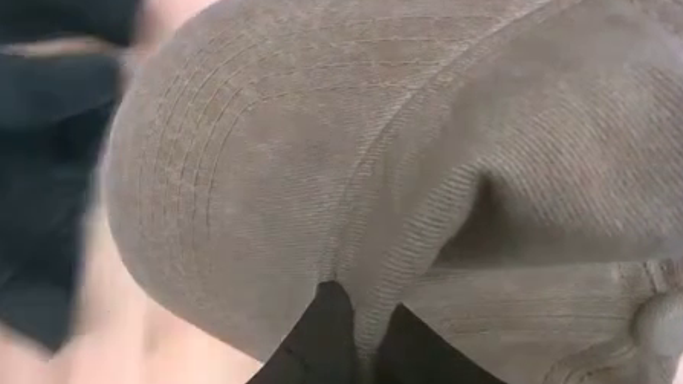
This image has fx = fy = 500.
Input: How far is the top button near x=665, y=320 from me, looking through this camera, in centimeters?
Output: about 13.5 cm
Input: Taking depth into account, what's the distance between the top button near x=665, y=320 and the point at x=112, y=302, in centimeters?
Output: about 28.1 cm
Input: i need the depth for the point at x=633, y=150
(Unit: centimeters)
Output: about 9.5 cm
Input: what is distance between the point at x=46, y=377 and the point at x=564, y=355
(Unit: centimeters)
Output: about 29.3 cm
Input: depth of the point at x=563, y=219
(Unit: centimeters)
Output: about 9.7 cm
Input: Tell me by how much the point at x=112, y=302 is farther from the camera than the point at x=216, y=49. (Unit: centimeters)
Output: about 17.0 cm
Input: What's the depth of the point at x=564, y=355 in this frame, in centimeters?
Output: about 13.8 cm
